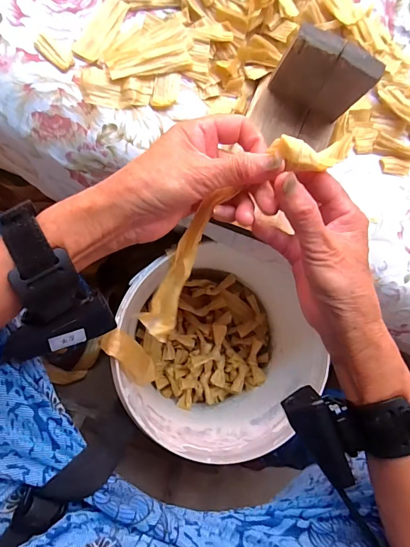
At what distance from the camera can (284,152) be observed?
0.773 ft

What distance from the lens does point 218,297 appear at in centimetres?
61.4

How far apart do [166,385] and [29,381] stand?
0.359 metres

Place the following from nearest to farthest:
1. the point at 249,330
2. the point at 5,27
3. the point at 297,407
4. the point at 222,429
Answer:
the point at 297,407 < the point at 5,27 < the point at 222,429 < the point at 249,330

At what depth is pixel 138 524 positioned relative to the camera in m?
0.279

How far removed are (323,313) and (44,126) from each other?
1.001 ft

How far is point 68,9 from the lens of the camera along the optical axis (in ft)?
1.135

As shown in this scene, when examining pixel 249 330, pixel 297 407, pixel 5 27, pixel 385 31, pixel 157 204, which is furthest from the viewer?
pixel 249 330

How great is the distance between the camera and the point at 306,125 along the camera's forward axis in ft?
1.188

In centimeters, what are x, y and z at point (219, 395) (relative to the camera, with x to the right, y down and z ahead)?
(2.4, 20.6, 61.9)

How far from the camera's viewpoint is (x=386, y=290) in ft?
1.238

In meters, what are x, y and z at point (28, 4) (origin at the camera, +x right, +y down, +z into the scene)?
(-0.163, -0.248, 0.339)

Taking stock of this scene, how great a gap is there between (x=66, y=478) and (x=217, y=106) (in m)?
0.346

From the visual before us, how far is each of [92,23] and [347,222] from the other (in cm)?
30.2

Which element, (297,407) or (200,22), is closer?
(297,407)

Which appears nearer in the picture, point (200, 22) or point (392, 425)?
point (392, 425)

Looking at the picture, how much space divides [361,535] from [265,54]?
0.429 metres

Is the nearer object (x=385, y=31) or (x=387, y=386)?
(x=387, y=386)

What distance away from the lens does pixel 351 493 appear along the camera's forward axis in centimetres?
30.3

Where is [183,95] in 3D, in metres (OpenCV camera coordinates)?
(-0.021, -0.170, 0.349)

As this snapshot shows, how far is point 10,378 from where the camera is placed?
266mm

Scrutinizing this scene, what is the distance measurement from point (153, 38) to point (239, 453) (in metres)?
0.449

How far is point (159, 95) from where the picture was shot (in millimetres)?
347
